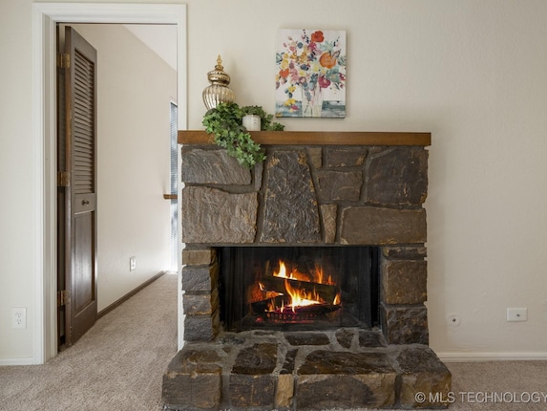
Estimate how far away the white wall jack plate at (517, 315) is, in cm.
211.3
